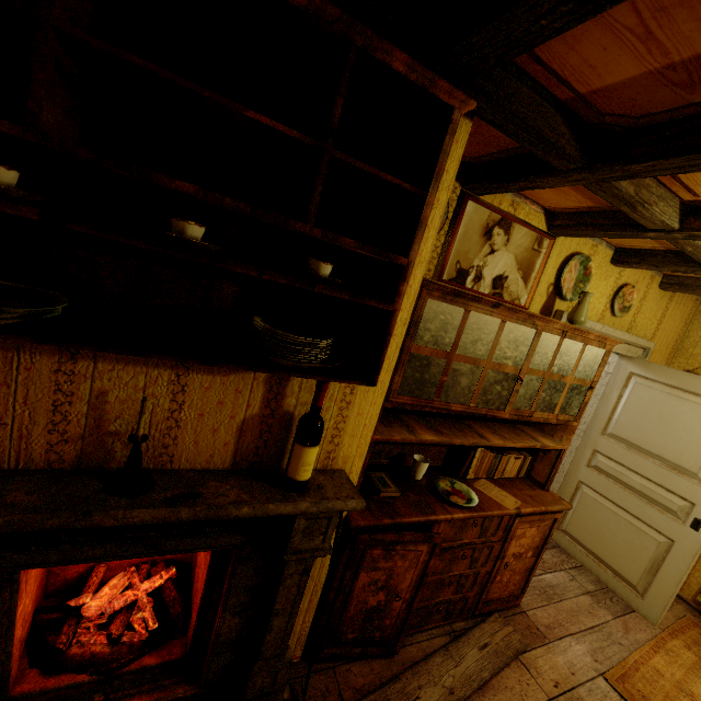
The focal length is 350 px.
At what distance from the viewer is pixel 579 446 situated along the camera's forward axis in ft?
12.1

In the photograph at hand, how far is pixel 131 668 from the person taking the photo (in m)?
1.60

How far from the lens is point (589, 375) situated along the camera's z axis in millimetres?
2479

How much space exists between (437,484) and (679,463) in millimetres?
2329

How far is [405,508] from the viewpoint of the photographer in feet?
6.52

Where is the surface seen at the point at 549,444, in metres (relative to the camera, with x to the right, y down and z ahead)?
(1.45, 0.68, 2.56)

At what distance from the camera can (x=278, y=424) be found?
1467 mm

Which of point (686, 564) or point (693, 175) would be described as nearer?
point (693, 175)

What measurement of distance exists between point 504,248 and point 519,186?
1.91ft

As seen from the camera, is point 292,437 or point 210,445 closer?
point 210,445

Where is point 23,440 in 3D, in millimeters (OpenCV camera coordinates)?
(-1039, 287, 1114)

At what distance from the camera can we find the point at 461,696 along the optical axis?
1988 millimetres

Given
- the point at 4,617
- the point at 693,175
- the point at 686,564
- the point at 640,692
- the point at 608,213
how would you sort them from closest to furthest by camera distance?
1. the point at 4,617
2. the point at 693,175
3. the point at 608,213
4. the point at 640,692
5. the point at 686,564

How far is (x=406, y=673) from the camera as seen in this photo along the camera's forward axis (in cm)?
203

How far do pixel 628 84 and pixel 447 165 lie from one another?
0.59m

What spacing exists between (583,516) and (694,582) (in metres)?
1.14

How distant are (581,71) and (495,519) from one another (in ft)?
7.72

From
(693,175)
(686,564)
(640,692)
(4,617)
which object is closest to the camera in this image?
(4,617)

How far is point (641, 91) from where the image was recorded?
3.69 ft

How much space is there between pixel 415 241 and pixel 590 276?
7.87 ft

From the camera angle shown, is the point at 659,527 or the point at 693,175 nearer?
the point at 693,175

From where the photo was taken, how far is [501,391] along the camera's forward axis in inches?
81.1

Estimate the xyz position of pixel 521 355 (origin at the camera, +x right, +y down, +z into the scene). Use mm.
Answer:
(994, 29, 2033)
